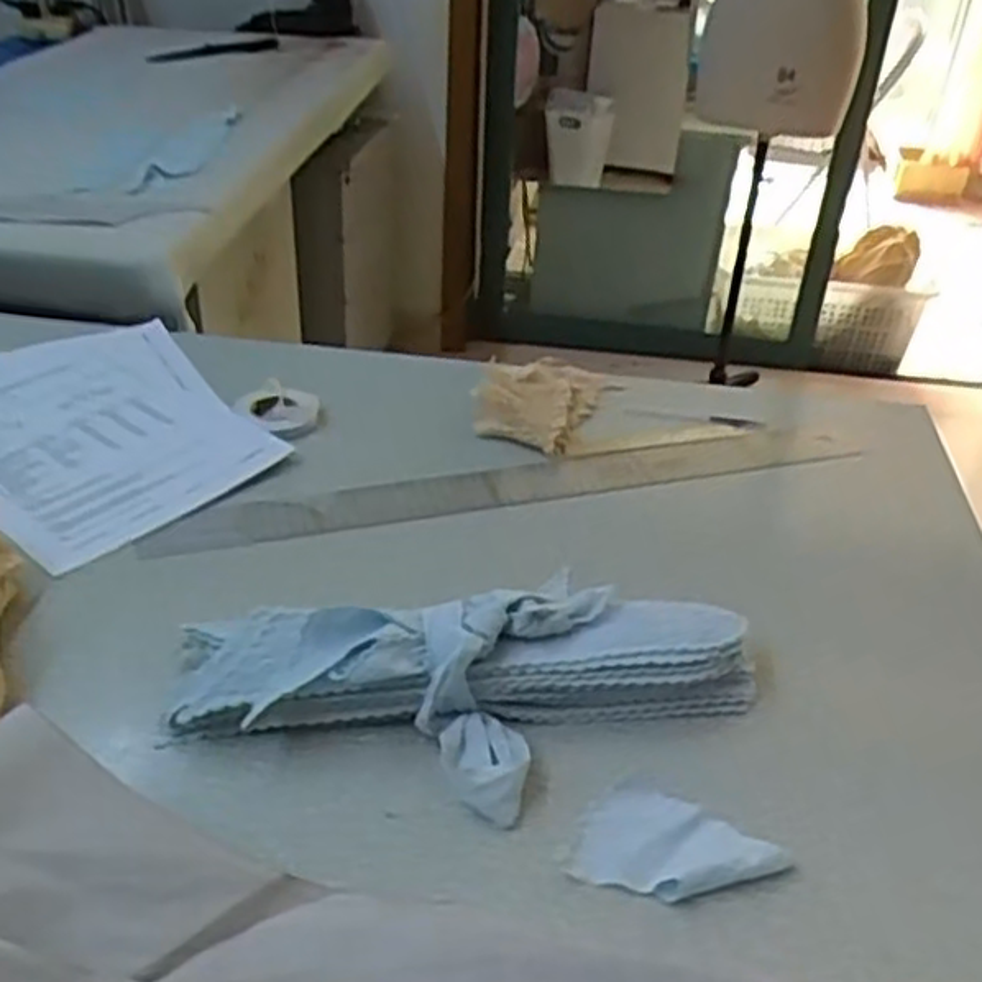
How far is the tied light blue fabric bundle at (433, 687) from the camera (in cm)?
59.8
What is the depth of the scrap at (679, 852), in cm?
53.9
